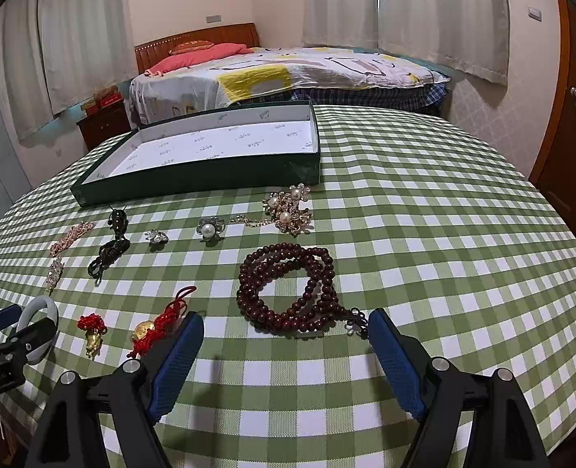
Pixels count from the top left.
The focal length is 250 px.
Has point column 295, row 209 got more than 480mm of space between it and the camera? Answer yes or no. no
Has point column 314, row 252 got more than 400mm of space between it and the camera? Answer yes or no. no
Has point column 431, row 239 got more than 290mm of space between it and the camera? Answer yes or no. no
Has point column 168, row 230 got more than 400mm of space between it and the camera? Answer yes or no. no
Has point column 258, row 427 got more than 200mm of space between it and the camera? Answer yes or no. no
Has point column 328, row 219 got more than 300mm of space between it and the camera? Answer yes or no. no
